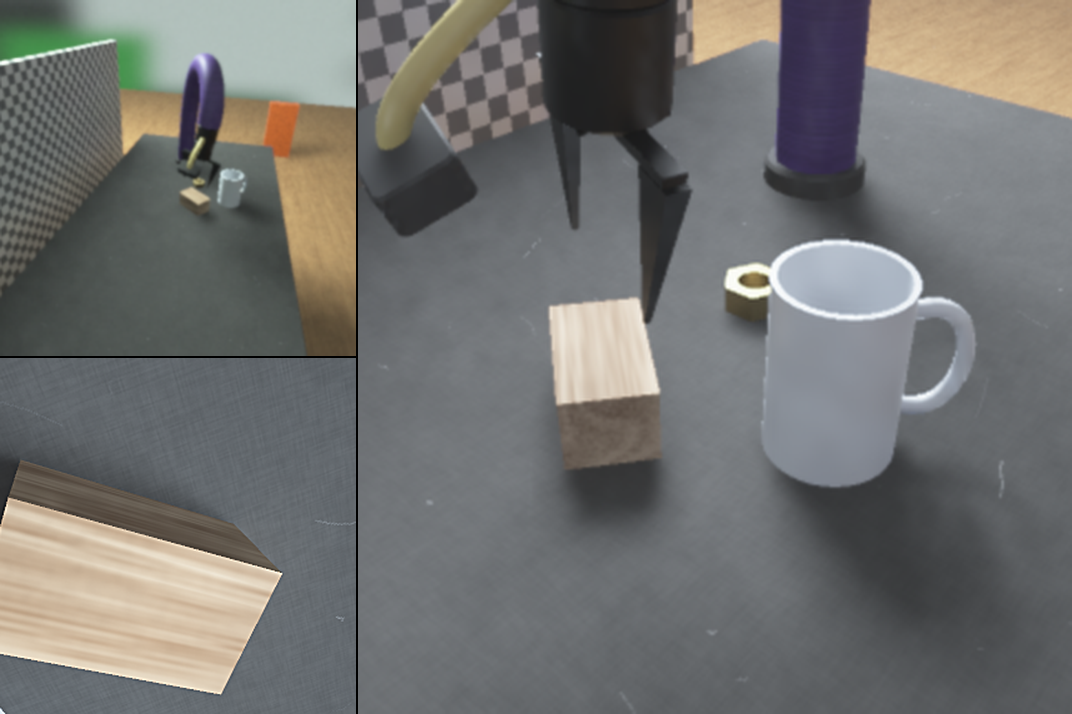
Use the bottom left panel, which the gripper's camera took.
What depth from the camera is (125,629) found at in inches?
6.04

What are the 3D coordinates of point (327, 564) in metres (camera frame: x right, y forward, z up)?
(0.071, 0.223, -0.014)

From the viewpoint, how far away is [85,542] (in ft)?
0.450

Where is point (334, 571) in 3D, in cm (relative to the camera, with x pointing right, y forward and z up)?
(7.5, 22.5, -1.7)

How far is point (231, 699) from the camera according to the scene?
24.3 centimetres

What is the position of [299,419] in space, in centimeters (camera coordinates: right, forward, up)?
(5.0, 19.0, 4.8)

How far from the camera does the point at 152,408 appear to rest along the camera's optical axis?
17.2cm

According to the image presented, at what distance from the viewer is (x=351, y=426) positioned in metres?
0.197

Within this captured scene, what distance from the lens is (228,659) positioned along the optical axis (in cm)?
17.0

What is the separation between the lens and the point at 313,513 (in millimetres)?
210

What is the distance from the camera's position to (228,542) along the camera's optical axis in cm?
17.1

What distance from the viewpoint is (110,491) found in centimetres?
17.4
